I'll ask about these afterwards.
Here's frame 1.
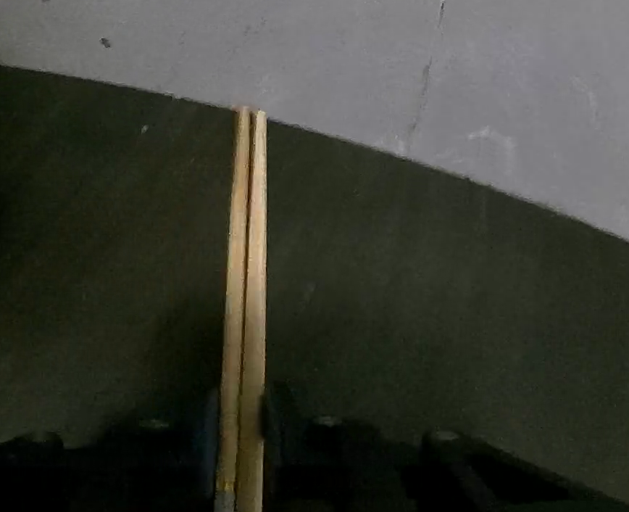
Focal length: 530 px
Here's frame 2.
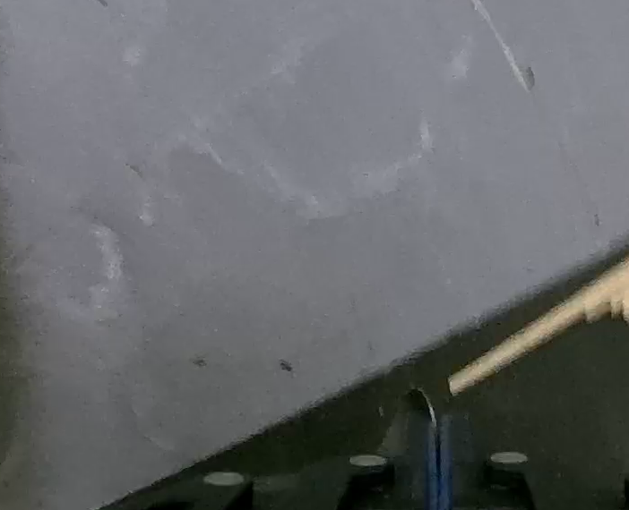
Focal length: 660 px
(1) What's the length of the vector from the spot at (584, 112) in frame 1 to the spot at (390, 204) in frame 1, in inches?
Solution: 3.7
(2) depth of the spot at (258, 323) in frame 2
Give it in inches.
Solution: 11.6
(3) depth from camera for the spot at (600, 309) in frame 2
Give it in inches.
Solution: 8.9
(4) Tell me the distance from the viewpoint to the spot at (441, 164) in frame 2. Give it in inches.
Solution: 9.9
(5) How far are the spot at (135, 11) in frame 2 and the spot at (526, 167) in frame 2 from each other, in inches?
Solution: 6.4
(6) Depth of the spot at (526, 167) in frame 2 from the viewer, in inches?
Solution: 9.8
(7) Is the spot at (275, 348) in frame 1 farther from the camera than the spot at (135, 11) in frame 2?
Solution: no
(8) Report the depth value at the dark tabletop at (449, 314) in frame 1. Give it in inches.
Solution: 7.6
